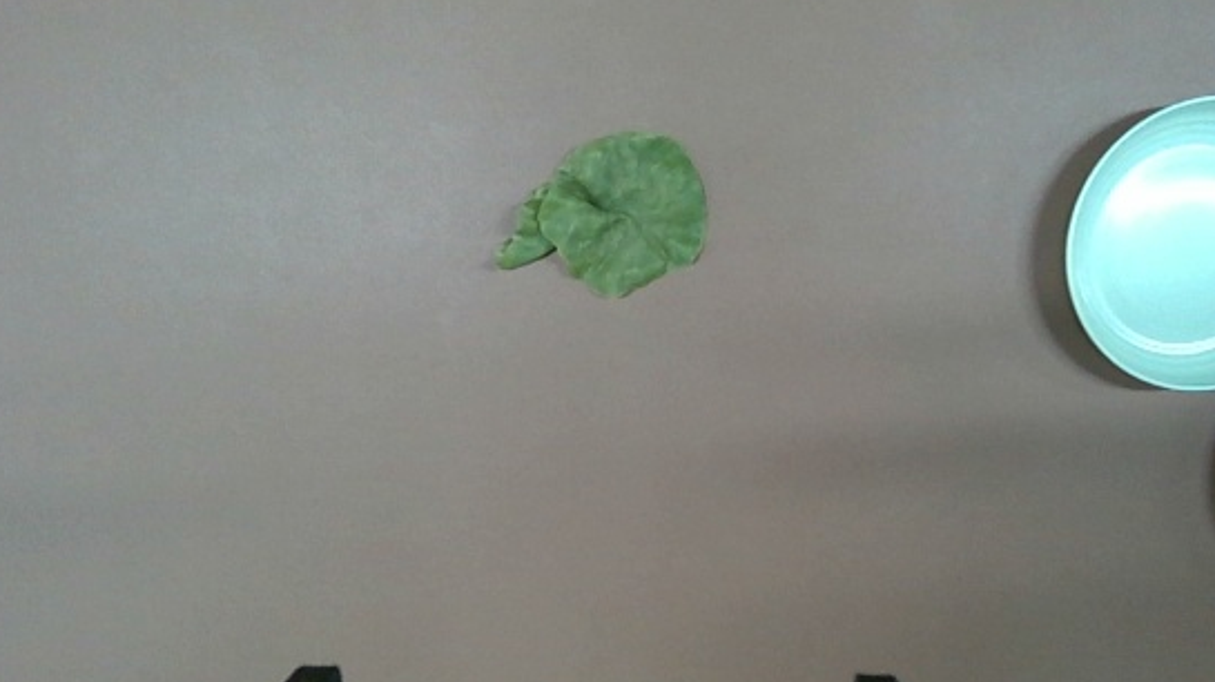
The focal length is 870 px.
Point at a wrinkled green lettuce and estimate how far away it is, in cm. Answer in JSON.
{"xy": [618, 208], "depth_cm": 58.8}
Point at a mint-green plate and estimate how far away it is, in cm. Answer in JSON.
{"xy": [1213, 219], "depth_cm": 60.0}
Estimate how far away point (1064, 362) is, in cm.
62.1
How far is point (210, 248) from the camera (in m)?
0.596
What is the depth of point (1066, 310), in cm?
61.5
